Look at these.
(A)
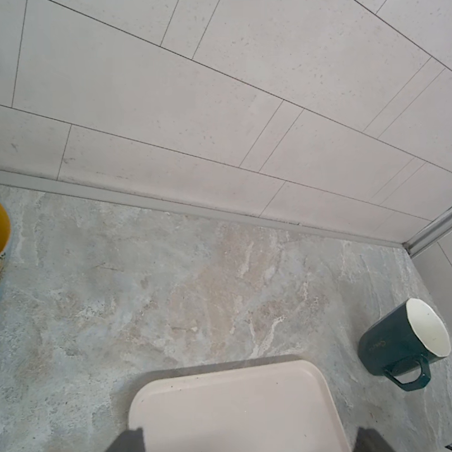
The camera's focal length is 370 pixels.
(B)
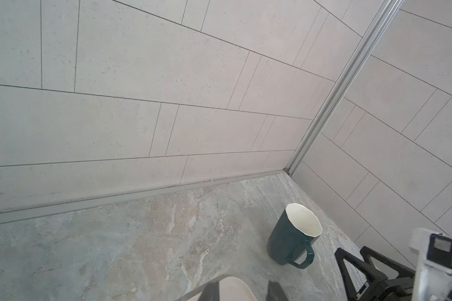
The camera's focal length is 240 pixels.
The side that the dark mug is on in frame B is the right.
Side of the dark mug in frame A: right.
